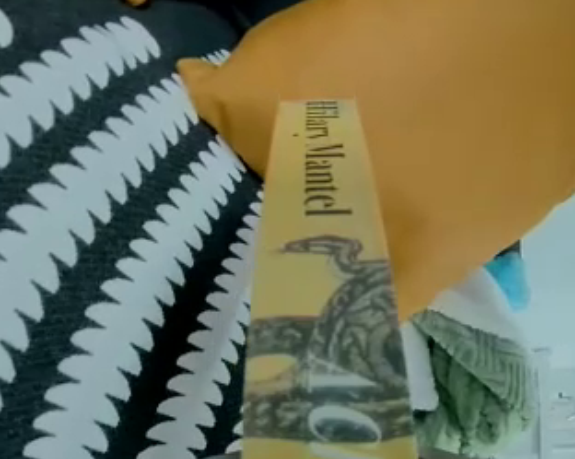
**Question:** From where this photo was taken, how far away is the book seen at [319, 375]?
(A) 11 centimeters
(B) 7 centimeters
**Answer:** (B) 7 centimeters

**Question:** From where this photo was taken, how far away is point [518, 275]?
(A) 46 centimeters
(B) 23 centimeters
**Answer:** (A) 46 centimeters

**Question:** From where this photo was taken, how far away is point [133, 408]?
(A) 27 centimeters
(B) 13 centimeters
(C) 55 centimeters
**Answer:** (B) 13 centimeters

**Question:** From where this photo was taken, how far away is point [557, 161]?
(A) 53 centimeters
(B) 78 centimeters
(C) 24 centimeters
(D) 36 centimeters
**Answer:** (C) 24 centimeters

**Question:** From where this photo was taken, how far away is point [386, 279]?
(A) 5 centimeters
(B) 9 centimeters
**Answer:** (B) 9 centimeters

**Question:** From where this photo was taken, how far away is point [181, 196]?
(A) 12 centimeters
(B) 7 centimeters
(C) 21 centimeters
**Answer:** (C) 21 centimeters

